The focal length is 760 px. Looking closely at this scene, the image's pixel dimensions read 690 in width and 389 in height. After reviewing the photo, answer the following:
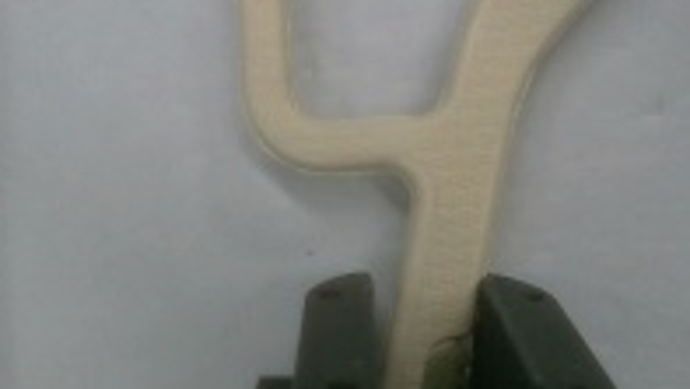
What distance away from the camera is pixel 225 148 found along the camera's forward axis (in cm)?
11.6

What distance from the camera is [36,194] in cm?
11.8

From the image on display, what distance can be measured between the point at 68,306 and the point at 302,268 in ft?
0.121

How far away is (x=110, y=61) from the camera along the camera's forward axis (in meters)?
0.119

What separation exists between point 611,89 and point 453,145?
0.033 meters

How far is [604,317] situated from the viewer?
0.109 metres

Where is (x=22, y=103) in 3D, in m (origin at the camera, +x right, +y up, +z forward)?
(-0.049, 0.014, 0.119)

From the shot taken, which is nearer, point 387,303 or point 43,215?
point 387,303

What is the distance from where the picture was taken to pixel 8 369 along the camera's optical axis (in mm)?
116

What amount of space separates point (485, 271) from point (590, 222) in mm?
27

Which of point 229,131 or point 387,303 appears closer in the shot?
point 387,303

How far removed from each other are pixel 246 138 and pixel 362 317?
0.042 metres

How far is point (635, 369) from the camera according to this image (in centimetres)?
10.8

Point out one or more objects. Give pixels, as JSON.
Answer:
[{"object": "hanger", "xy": [453, 198]}]

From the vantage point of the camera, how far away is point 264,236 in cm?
11.4

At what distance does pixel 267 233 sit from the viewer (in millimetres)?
114

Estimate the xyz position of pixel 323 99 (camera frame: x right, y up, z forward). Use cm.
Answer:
(-0.3, 1.4, 11.5)
